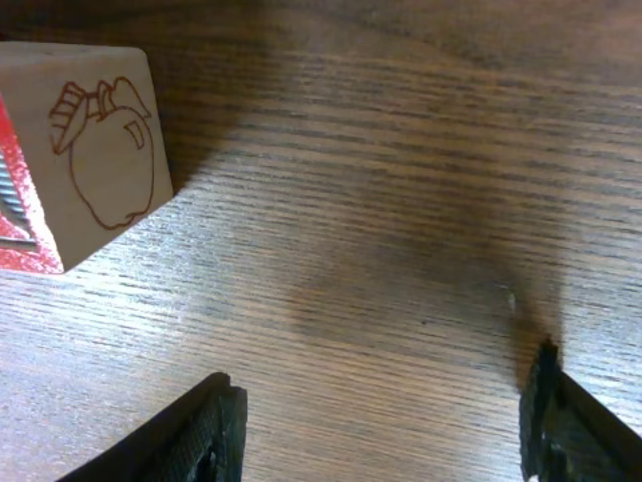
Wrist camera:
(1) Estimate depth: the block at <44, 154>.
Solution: Relative to the camera, the block at <44, 154> sits at a depth of 6.3 cm.
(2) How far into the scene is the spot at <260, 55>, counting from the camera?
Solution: The camera sees the spot at <260, 55> at a depth of 7.5 cm.
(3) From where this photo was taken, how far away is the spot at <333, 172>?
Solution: In this image, the depth of the spot at <333, 172> is roughly 8.2 cm.
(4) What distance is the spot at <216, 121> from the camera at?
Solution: The distance from the camera to the spot at <216, 121> is 8.4 cm.
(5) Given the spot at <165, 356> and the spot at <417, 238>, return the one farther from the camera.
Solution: Of the two, the spot at <165, 356> and the spot at <417, 238>, the farther is the spot at <165, 356>.
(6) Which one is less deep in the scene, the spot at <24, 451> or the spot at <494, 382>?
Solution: In the comparison between the spot at <24, 451> and the spot at <494, 382>, the closer to the camera is the spot at <494, 382>.
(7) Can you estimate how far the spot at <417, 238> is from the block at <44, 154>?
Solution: The distance of the block at <44, 154> from the spot at <417, 238> is about 6.2 cm.
